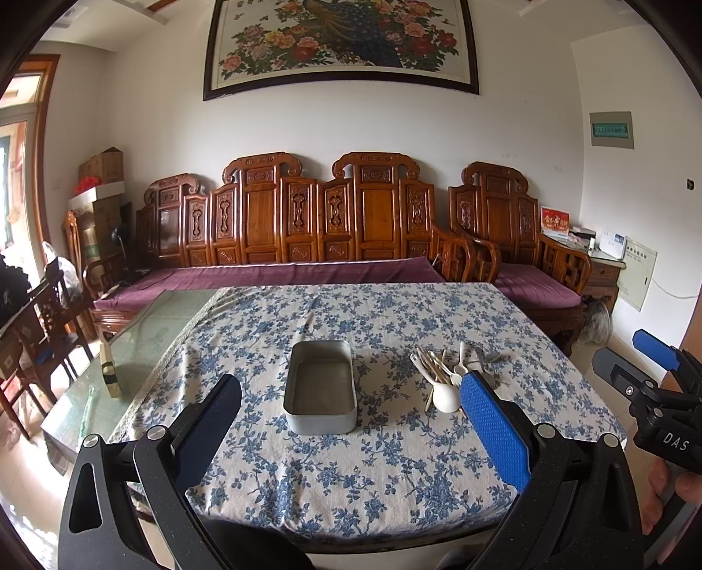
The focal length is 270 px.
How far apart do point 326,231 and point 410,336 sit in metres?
1.04

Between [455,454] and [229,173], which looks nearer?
[455,454]

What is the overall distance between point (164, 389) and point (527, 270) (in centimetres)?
182.4

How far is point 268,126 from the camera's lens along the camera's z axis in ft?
4.69

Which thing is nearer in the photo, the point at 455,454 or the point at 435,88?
the point at 455,454

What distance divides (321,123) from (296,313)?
49.17 inches

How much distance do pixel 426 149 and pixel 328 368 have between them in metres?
1.47

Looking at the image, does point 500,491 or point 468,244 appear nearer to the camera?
point 500,491

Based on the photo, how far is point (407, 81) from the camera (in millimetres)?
1302

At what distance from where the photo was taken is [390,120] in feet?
4.68

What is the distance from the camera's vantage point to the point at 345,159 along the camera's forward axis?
1.48 metres

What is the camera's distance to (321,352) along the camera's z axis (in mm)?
577

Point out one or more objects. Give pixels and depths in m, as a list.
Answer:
- tabletop (395, 474): 0.329 m
- empty grey rectangular metal tin (321, 388): 0.508 m

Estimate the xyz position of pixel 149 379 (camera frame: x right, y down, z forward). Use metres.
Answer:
(-0.481, 0.218, 0.483)

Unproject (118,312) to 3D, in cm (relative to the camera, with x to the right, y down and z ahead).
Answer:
(-129.1, 13.0, 108.8)

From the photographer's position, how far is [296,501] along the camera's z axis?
28.2 centimetres

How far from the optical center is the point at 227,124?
140.0 cm

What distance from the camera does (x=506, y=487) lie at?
0.898 ft
